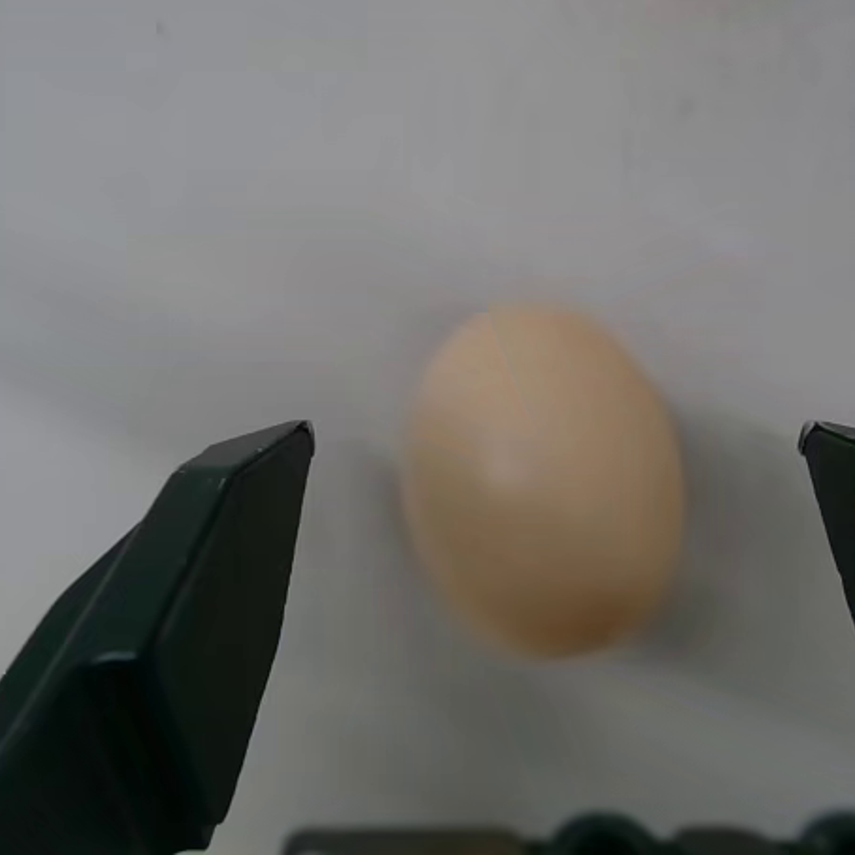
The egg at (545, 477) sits 91 mm from the camera.
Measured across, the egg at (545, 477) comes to 37 mm.
